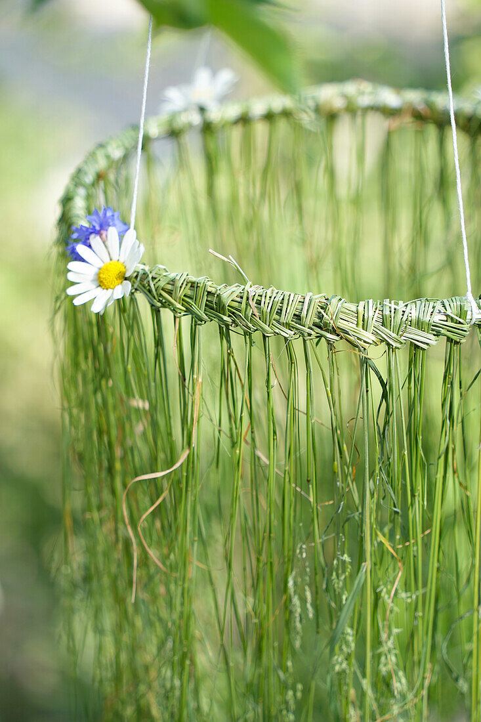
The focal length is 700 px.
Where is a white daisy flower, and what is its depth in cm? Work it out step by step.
Location: (104, 269)
Endpoints: (77, 305), (134, 230)
Size in the image = √((134 - 77)² + (305 - 230)²) = 94 px
Real size ≈ 5.1 cm
Distance from the camera = focal length · real size / size in the image = 700 · 5.1 / 94 = 38.0 cm
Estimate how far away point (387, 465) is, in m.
0.352
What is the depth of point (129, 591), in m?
0.478
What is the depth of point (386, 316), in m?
0.327
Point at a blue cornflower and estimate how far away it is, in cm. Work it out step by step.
Location: (95, 230)
Endpoints: (66, 248), (119, 213)
Size in the image = √((119 - 66)² + (248 - 213)²) = 64 px
Real size ≈ 3.5 cm
Distance from the camera = focal length · real size / size in the image = 700 · 3.5 / 64 = 38.3 cm
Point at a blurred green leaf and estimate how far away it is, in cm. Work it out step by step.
Location: (347, 608)
Endpoints: (329, 656), (365, 562)
Size in the image = √((365 - 329)² + (656 - 562)²) = 101 px
Real size ≈ 4.9 cm
Distance from the camera = focal length · real size / size in the image = 700 · 4.9 / 101 = 34.0 cm
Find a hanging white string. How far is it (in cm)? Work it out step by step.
Location: (142, 130)
Endpoints: (131, 228), (150, 16)
Size in the image = √((150 - 131)² + (228 - 16)²) = 213 px
Real size ≈ 11.3 cm
Distance from the camera = focal length · real size / size in the image = 700 · 11.3 / 213 = 37.1 cm
